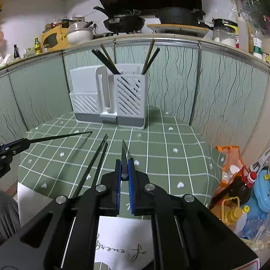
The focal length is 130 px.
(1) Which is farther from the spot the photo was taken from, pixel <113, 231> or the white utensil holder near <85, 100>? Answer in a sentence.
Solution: The white utensil holder near <85, 100> is more distant.
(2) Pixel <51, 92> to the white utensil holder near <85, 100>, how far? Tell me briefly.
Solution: Roughly 24 in.
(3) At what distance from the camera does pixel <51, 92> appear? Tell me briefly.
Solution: Depth: 29 in.
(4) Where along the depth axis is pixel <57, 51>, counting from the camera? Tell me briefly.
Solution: About 25 in.
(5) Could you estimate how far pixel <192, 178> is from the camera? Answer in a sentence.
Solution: I'd say 10 in.
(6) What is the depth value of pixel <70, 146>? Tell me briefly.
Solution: About 12 in.
